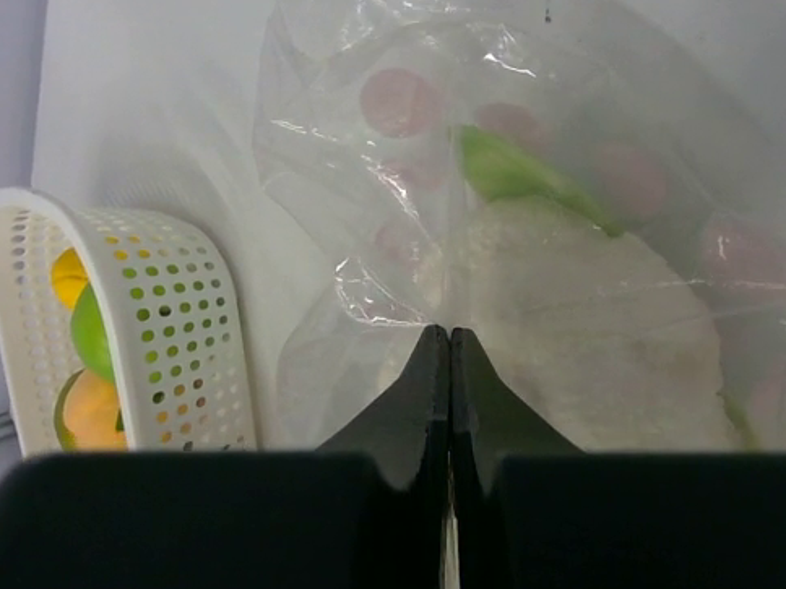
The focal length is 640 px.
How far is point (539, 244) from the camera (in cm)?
20.4
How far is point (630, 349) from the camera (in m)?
0.199
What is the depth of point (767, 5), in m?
0.173
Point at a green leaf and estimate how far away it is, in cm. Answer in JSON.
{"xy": [500, 169], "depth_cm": 21.1}
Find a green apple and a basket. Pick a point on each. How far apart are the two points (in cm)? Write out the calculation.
Green apple: pixel (88, 330), depth: about 35.1 cm
Basket: pixel (156, 273), depth: about 34.5 cm
Gap across the image: about 5.2 cm
Depth gap = 35.1 - 34.5 = 0.6 cm
Straight-line distance = sqrt(gap across the image^2 + depth gap^2) = sqrt(5.2^2 + 0.6^2) = 5.2 cm
